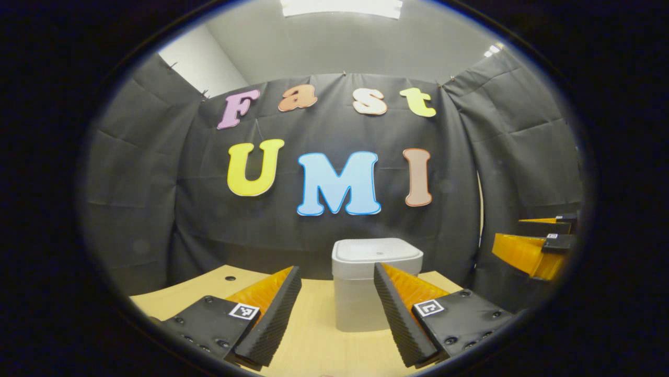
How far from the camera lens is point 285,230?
81.9cm

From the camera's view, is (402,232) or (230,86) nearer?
(402,232)

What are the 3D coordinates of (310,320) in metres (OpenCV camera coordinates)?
(-0.076, 0.476, 0.400)

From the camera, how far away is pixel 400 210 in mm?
837

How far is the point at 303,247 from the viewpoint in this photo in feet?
2.654

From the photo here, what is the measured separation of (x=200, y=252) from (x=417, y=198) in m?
1.436

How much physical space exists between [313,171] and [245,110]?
2.537 feet

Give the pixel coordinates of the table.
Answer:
[319,335]

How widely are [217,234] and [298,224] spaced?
53.5 centimetres

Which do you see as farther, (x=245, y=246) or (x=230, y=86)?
(x=230, y=86)

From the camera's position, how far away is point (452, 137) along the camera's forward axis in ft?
2.850

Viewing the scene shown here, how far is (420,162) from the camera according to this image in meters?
0.866

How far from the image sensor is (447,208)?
2.739ft

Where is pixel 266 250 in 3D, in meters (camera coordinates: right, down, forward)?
(-0.364, 0.345, 0.809)

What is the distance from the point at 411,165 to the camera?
2.828ft

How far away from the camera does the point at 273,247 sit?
810 millimetres

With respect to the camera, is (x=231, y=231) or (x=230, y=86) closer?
(x=231, y=231)

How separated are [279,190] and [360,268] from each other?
64.7cm

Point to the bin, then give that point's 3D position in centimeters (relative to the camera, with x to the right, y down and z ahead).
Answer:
(360,293), at (6.7, 27.3, 33.7)
